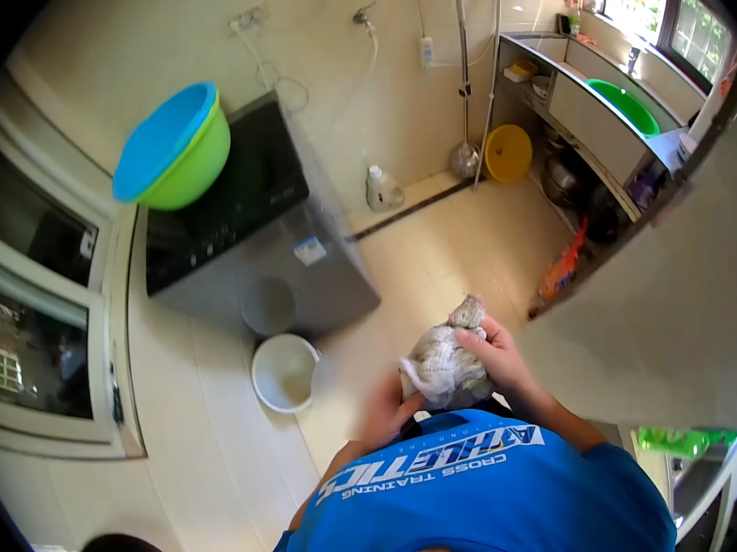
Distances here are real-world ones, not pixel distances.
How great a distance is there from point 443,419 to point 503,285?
118.3cm

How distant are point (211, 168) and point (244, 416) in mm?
859

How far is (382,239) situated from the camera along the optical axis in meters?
1.498

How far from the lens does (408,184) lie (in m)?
1.626

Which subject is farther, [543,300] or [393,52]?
[543,300]

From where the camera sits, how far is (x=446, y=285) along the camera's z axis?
1.369 m

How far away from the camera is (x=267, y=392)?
1.091m

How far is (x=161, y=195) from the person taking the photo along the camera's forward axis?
468 millimetres

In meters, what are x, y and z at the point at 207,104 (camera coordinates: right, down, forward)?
(-0.354, -0.377, 0.463)

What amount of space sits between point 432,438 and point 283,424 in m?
1.126

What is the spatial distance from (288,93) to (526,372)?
1043mm

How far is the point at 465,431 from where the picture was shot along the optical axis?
0.245m

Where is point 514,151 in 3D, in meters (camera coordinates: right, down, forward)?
(0.871, -0.762, 1.425)

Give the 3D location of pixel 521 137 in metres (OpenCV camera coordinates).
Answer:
(0.874, -0.816, 1.326)

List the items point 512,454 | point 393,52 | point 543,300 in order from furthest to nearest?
point 543,300, point 393,52, point 512,454

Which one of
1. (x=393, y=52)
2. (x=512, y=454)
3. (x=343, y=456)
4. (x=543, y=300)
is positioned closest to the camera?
(x=512, y=454)

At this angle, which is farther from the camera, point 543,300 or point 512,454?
point 543,300

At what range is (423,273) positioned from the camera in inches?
54.84

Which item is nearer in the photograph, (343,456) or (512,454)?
(512,454)

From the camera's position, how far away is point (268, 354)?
1151 mm

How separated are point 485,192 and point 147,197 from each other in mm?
1616

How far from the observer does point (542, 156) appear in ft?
4.512

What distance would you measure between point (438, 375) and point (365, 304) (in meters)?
1.024
